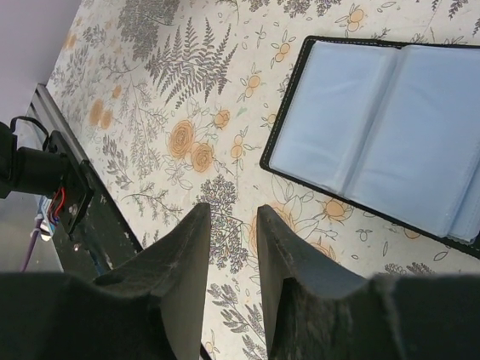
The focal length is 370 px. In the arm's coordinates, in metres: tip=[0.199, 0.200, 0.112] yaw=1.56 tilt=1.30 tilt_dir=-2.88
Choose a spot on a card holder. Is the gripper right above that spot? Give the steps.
Card holder: at (458, 203)
Going straight down, the gripper lands at: (355, 235)
Offset right in the image ≈ 0.060 m
Offset up in the image ≈ 0.009 m
Image right, in the arm's axes = (cos(yaw), sin(yaw)) = (cos(1.56), sin(1.56)) = (0.011, 1.000)
Image up, in the arm's axes = (-sin(yaw), cos(yaw)) = (-1.000, 0.011)
Move = offset right * image right + offset up * image up = 0.060 * (0.011, 1.000) + 0.009 * (-1.000, 0.011) = (-0.008, 0.060) m
New position = tip + move = (0.199, 0.200) + (-0.008, 0.060) = (0.191, 0.260) m
Length of the move = sqrt((-0.008)^2 + 0.060^2) = 0.061 m
Lined up (within 0.02 m)? 0.061 >= 0.02, so no
